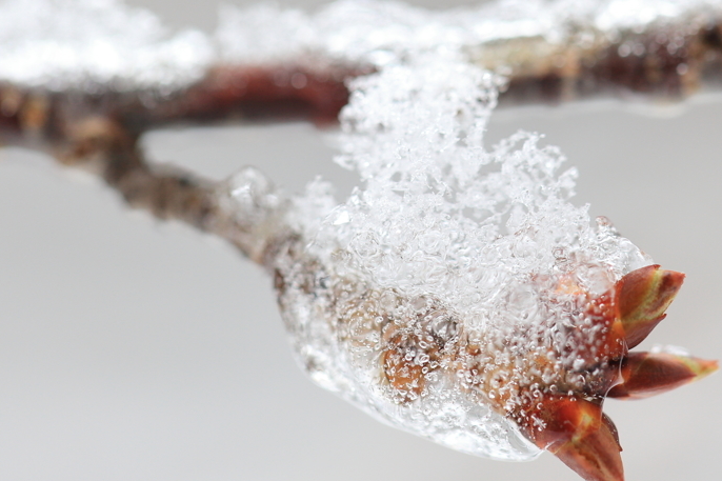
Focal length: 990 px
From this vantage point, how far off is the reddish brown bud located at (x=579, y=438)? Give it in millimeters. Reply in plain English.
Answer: The reddish brown bud located at (x=579, y=438) sits about 42 millimetres away.
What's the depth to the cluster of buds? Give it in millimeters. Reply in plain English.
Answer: The camera is 42 millimetres from the cluster of buds.
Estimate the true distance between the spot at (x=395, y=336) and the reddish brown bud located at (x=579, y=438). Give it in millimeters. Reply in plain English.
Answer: 9 millimetres or so.
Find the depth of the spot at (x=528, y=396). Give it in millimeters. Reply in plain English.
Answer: 42 millimetres.
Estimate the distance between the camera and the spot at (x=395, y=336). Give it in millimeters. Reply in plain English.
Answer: About 44 millimetres.
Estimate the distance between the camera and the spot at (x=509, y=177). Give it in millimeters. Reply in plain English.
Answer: Maybe 47 millimetres.
